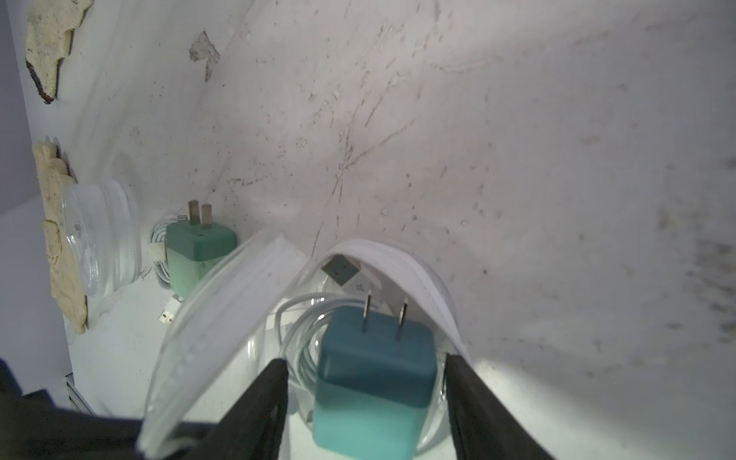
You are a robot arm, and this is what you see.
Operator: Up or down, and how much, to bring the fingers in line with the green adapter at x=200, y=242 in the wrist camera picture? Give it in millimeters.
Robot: Just 9 millimetres up.
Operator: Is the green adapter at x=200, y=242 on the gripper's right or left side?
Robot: left
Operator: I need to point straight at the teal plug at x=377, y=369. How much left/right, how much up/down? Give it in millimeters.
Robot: I'd say 4 millimetres to the right and 6 millimetres up.
